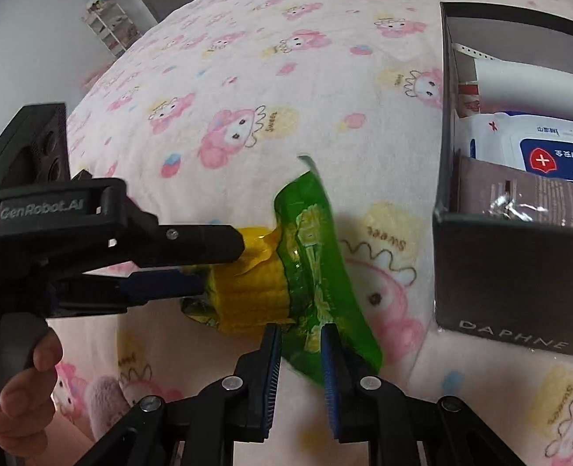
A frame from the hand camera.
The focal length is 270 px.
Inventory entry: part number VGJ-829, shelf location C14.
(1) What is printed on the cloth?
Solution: Pink cartoon animals
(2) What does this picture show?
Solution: A black gripper reaches toward a yellow and green object on a cloth printed with pink cartoon animals, next to a dark box holding packaged items.
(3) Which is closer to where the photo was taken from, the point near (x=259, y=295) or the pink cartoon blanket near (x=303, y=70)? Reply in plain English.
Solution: The point near (x=259, y=295) sits closer.
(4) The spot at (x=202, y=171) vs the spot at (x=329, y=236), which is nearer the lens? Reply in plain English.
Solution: I'd say the spot at (x=329, y=236).
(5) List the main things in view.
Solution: Black gripper, yellow and green object, patterned cloth, dark box with packages, fingers
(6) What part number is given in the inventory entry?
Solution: The part number is VGJ-829.
